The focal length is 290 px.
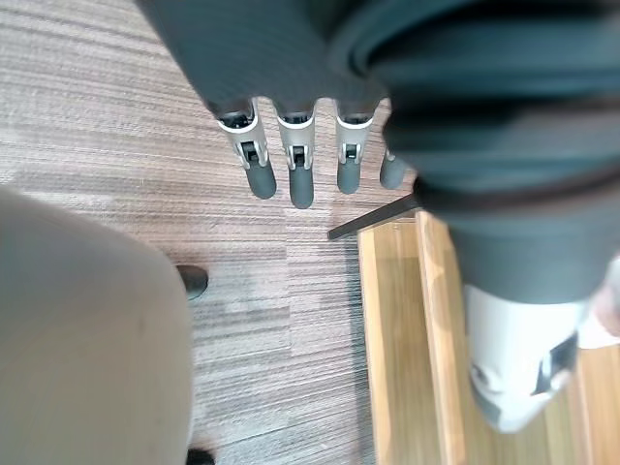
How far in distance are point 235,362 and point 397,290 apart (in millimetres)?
338

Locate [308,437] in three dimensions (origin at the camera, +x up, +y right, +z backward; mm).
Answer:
(-392, -19, -579)

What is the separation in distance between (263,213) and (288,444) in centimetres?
45.4

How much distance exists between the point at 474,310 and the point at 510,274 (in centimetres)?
1.3

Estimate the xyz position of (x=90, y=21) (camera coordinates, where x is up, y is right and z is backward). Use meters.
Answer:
(0.393, -0.409, -0.520)

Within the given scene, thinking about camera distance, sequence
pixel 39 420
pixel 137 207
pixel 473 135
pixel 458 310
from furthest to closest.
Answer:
pixel 137 207 > pixel 458 310 > pixel 39 420 > pixel 473 135

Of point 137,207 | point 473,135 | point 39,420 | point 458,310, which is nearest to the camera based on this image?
point 473,135

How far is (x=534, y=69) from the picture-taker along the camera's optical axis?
0.124ft

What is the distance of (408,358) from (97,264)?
55.3 cm

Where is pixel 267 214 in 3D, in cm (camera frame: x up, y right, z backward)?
(5.3, -10.5, -60.8)

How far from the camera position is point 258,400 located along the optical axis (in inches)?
21.67

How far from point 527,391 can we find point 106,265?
0.162m

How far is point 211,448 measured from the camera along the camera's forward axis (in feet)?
1.667

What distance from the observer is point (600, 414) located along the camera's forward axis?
24.5 cm

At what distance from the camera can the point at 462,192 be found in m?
0.050

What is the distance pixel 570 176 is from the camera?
0.137 ft

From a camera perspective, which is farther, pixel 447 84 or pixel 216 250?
pixel 216 250

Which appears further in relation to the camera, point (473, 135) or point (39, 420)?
point (39, 420)

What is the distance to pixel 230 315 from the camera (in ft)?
1.805

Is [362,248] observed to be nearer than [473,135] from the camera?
No

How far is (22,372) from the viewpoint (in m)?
0.088

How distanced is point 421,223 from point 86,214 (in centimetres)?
54.0

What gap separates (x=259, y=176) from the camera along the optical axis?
15.4cm
